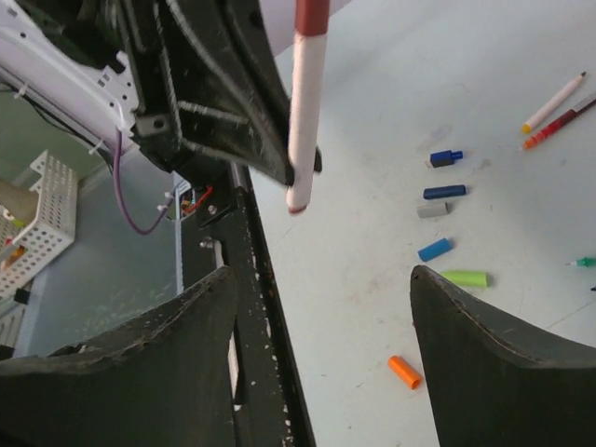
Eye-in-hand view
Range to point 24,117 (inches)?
approximately 36 inches
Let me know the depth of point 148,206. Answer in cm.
approximately 74 centimeters
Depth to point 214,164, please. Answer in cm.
approximately 63 centimeters
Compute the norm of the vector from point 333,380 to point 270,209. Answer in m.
approximately 0.26 meters
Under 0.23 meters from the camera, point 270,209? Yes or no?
no
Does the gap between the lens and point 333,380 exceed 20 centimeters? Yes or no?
yes
